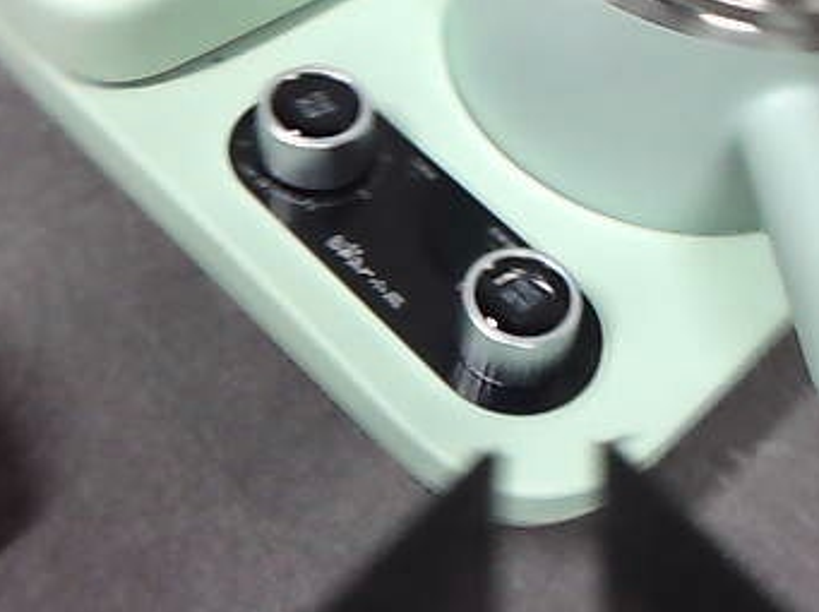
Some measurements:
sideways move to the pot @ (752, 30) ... right: 2.0 inches
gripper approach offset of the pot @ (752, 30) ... 6.5 inches
